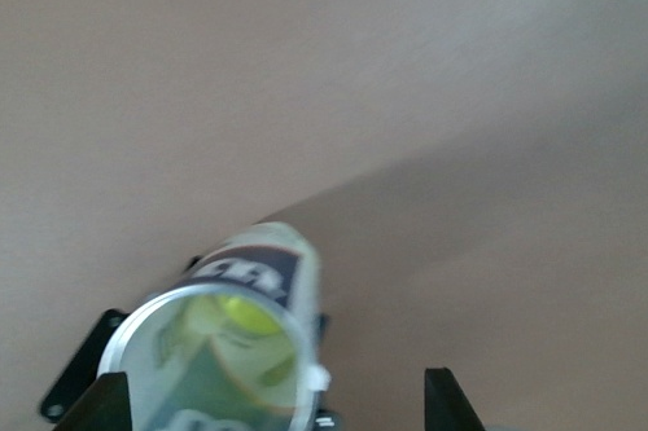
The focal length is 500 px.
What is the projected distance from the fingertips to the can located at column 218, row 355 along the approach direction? 0.091 meters or so.
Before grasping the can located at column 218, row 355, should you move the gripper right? No.
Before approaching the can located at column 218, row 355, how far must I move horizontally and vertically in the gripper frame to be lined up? Shift 0.036 meters left and 0.033 meters down.
